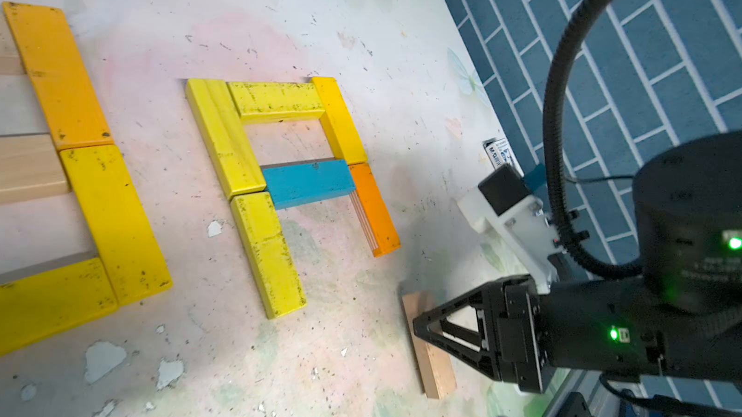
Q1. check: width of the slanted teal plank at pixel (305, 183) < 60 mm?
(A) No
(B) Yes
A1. (B)

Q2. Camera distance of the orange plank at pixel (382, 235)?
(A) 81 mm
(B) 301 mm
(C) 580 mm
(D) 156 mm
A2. (B)

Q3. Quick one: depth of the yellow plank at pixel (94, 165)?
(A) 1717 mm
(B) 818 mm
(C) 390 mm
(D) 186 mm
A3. (D)

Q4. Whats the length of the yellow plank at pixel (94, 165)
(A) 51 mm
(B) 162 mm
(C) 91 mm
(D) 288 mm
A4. (C)

